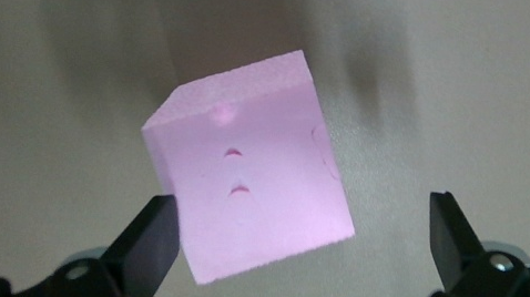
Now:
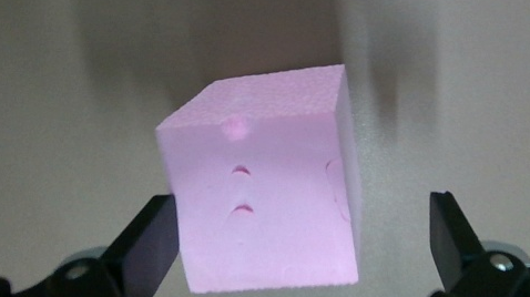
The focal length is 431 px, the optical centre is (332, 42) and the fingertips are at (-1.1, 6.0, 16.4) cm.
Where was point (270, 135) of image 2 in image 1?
[256, 114]
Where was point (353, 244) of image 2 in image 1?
[345, 199]
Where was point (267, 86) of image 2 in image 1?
[237, 78]
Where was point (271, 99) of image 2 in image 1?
[247, 85]
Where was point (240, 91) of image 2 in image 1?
[211, 87]
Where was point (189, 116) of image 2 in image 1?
[172, 113]
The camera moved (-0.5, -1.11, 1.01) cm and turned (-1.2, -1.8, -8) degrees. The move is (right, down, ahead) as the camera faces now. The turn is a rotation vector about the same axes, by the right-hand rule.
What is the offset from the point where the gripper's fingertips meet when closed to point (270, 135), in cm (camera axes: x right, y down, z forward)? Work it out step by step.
Same point in image 1: (256, 114)
Lens distortion: small
Without the rotation = (256, 114) rotated by (1.2, 1.8, 8) degrees = (261, 94)
Parallax in y = 94 − 135 = -41 px
Pixels from centre = 94 − 42 = 52 px
Depth = (focal length × move down − pixels from centre × move ahead) ÷ parallax = (431 × (-1.11) − 52 × 1.01) ÷ (-41) = (-478.41 − 52.52) ÷ (-41) = -530.93 ÷ (-41) = 12.9 cm
Right of the camera = (x − centre x) × depth ÷ focal length = (270 − 332) × 12.9 ÷ 431 = -1.9 cm
Down from the camera = (y − centre y) × depth ÷ focal length = (135 − 42) × 12.9 ÷ 431 = 2.8 cm
From the fingertips = (right, down, depth) − fingertips = (-1.9, 2.8, 12.9) − (-1.1, 6.0, 16.4) = (-0.8, -3.2, -3.5) cm
Would closing now pinch that exact spot? no
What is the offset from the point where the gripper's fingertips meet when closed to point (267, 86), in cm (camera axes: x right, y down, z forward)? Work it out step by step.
Same point in image 1: (237, 78)
Lens distortion: small
Without the rotation = (237, 78) rotated by (1.2, 1.8, 8) degrees = (248, 56)
Parallax in y = 56 − 86 = -30 px
Pixels from centre = 56 − 42 = 14 px
Depth = (focal length × move down − pixels from centre × move ahead) ÷ parallax = (431 × (-1.11) − 14 × 1.01) ÷ (-30) = (-478.41 − 14.14) ÷ (-30) = -492.55 ÷ (-30) = 16.4 cm
Right of the camera = (x − centre x) × depth ÷ focal length = (267 − 332) × 16.4 ÷ 431 = -2.5 cm
Down from the camera = (y − centre y) × depth ÷ focal length = (86 − 42) × 16.4 ÷ 431 = 1.7 cm
From the fingertips = (right, down, depth) − fingertips = (-2.5, 1.7, 16.4) − (-1.1, 6.0, 16.4) = (-1.4, -4.3, 0.0) cm
Would closing now pinch that exact spot? no
